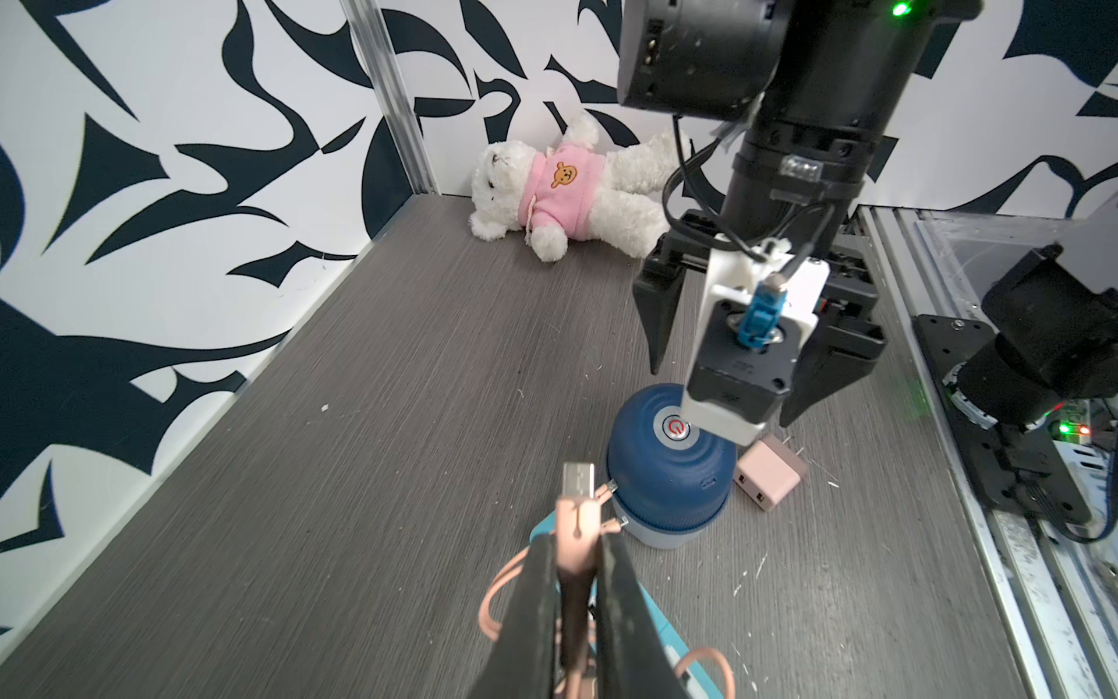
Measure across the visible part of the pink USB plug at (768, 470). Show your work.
Real size ~ 5.0 cm
Edges: (747, 493), (789, 449)
Apparent size = sqrt((789 - 747)**2 + (493 - 449)**2) = 61 px
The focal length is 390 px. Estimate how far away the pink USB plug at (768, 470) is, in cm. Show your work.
Depth = focal length * real size / apparent size = 390 * 5.0 / 61 = 32.0 cm
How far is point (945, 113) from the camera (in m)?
0.484
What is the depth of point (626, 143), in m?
0.611
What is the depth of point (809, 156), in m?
0.167
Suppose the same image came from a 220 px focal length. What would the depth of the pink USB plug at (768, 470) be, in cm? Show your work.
Depth = focal length * real size / apparent size = 220 * 5.0 / 61 = 18.0 cm
